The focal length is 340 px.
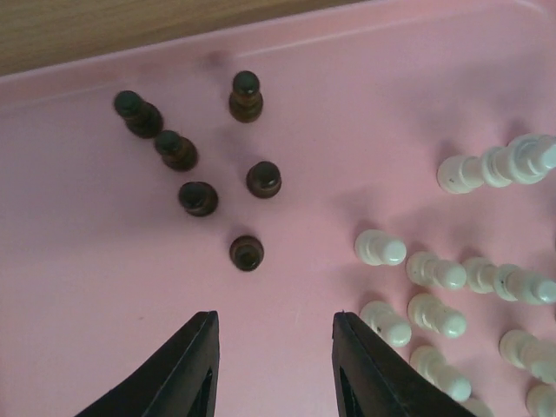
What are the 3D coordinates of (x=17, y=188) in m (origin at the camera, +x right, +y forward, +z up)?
(-0.112, 0.147, 0.009)

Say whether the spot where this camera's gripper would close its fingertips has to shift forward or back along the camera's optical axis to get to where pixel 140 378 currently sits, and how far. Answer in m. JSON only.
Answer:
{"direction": "back", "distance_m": 0.037}

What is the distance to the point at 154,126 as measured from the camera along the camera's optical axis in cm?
14.5

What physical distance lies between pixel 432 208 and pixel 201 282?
113 millimetres

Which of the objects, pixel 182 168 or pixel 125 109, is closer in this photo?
pixel 125 109

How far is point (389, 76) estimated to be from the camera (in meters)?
0.16

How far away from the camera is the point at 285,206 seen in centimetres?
15.6

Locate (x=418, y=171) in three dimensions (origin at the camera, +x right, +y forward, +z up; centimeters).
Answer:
(6.9, 16.3, 1.9)

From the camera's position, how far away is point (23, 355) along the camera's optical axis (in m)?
0.14

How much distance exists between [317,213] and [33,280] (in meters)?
0.13

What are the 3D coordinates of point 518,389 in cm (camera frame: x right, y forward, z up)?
(11.7, 16.1, -8.6)

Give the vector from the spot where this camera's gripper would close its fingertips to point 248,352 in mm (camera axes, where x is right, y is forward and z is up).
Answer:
(-12, 57, -29)

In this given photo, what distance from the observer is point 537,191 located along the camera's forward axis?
0.17 m

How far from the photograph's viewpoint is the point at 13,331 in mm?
144

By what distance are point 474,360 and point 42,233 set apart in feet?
0.68

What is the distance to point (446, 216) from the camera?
163 mm

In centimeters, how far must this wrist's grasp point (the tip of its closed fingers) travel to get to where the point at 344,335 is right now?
2.1

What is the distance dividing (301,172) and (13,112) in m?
0.13

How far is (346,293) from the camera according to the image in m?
0.16

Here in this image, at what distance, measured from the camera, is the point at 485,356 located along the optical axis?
6.34 inches

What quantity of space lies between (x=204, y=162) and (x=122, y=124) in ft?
0.13

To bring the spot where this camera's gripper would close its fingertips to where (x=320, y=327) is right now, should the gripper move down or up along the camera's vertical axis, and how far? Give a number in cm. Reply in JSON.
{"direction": "down", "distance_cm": 2.0}

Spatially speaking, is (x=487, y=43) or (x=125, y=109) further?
(x=487, y=43)

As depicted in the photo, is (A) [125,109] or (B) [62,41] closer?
(A) [125,109]
